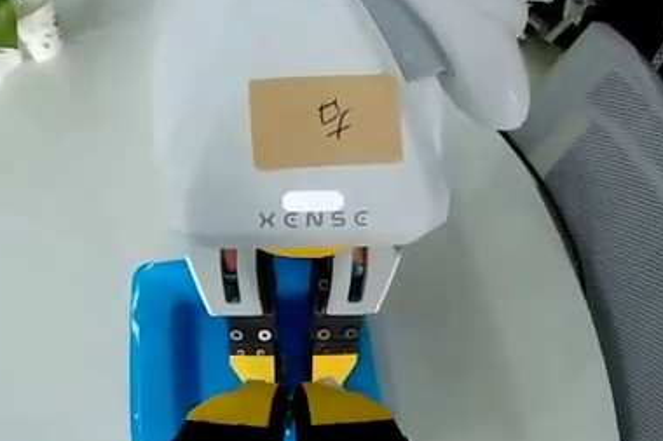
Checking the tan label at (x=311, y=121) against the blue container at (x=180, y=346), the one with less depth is the tan label.
